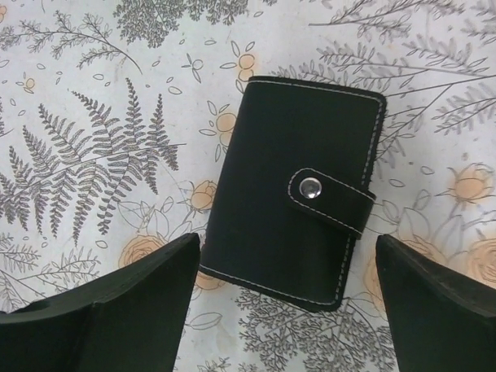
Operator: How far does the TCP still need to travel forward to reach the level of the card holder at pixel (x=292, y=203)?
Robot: 21 mm
